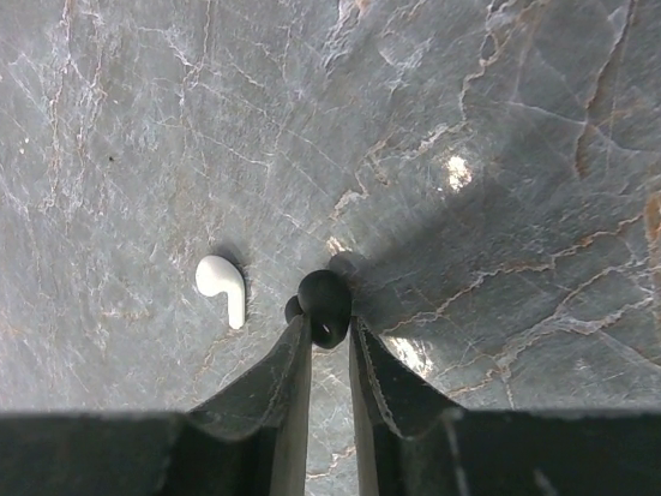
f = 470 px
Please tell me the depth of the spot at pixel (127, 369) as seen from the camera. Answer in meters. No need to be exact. 0.27
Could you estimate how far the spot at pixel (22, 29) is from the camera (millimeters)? 194
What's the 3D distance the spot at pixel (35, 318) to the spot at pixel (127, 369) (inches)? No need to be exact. 4
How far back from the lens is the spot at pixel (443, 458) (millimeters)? 37
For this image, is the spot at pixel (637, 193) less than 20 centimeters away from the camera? yep
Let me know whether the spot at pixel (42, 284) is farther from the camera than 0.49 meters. nope
